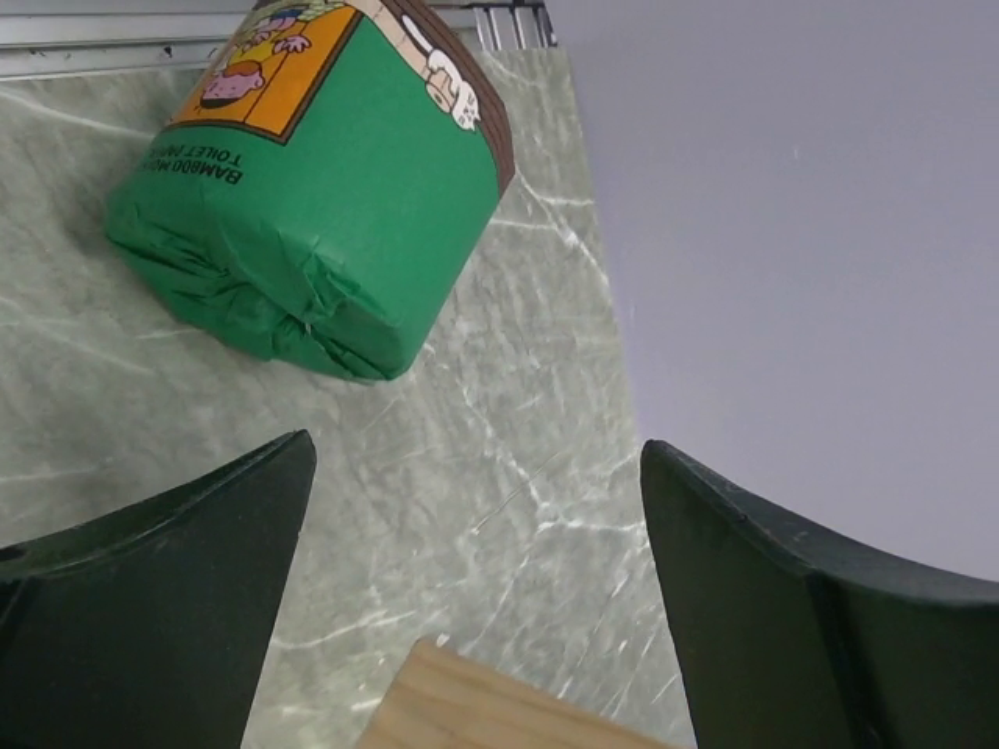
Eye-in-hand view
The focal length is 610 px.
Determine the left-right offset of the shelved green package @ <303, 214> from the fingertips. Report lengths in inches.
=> Left by 2.0 inches.
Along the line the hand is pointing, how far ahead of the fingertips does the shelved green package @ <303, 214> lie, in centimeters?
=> 6.6 centimeters.
